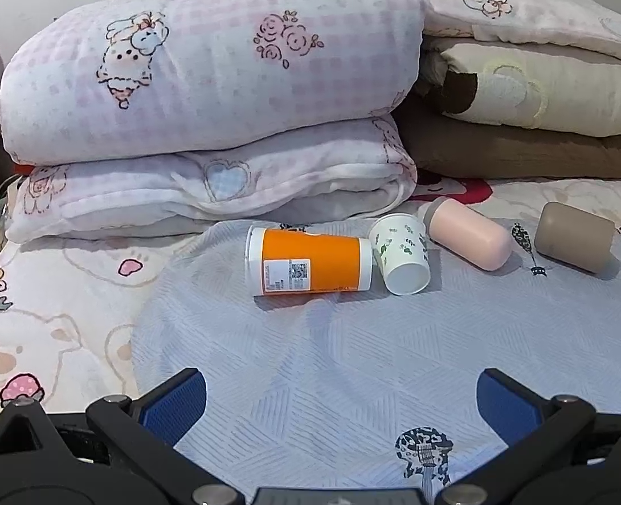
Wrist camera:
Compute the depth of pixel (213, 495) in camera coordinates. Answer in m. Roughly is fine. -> 0.06 metres
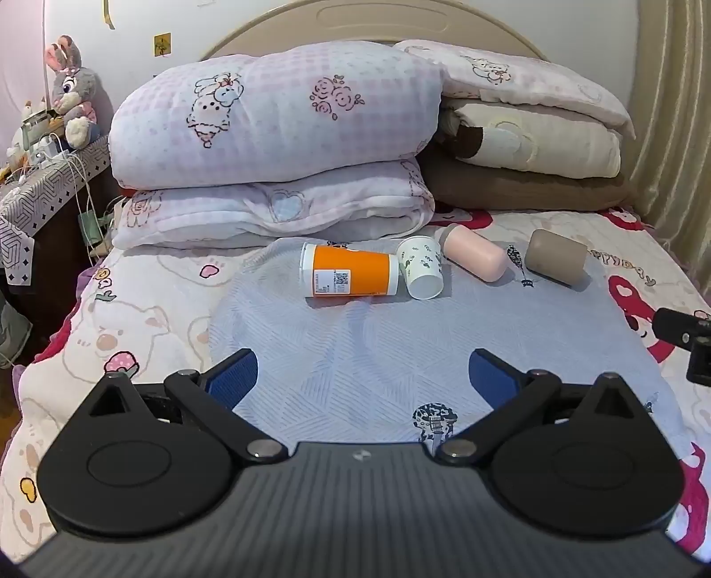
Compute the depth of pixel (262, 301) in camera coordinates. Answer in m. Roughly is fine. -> 0.49 metres
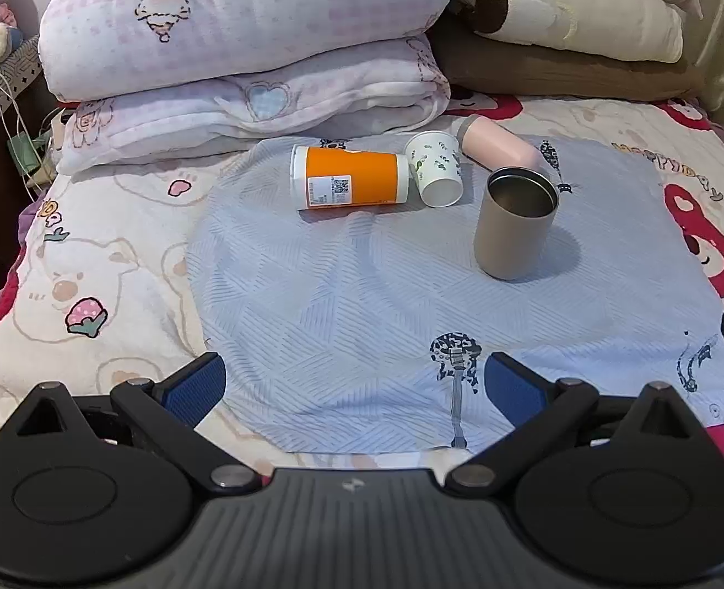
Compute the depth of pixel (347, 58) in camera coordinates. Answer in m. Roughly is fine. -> 0.52 metres
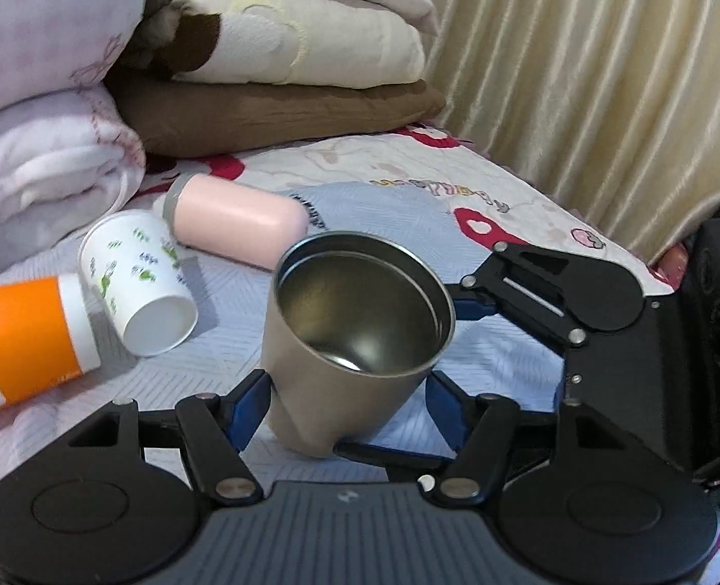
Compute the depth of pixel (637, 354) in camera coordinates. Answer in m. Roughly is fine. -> 0.13 metres
